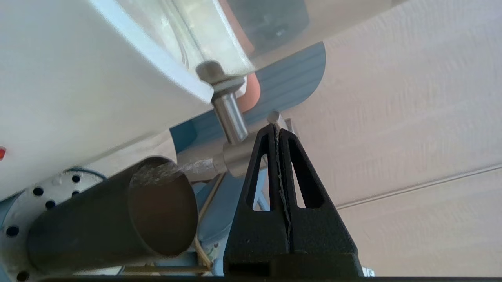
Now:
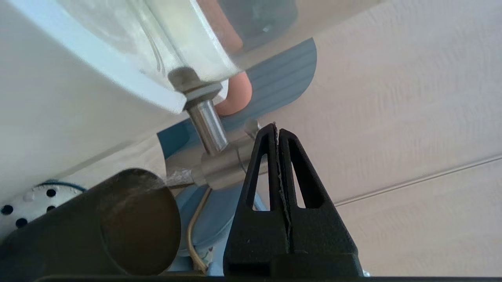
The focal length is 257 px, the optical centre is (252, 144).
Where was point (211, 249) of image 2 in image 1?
[216, 245]
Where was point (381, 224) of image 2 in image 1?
[385, 228]
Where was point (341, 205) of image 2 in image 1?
[345, 208]
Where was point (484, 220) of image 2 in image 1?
[490, 227]
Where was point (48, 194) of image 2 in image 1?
[74, 180]
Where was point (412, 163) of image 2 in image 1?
[419, 167]
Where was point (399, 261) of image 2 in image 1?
[403, 265]
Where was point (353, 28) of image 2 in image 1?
[363, 31]
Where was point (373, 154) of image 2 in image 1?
[379, 157]
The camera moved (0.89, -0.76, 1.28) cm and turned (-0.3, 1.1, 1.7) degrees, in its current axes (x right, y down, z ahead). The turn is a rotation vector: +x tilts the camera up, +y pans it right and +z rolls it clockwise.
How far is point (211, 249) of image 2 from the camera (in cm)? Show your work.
In image 1: (216, 245)
Lens distortion: small
With the camera's turn undone = (216, 245) rotated by (0.3, -1.1, -1.7) degrees = (214, 245)
Shift in y = 245 - 249 = -4 px, too small to triangulate
Depth ≈ 76.3 cm
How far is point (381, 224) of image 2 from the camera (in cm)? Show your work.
In image 1: (385, 228)
Lens distortion: small
With the camera's turn undone = (385, 228) rotated by (0.3, -1.1, -1.7) degrees = (381, 222)
Shift in y = 222 - 224 = -2 px, too small to triangulate
Depth ≈ 115.0 cm
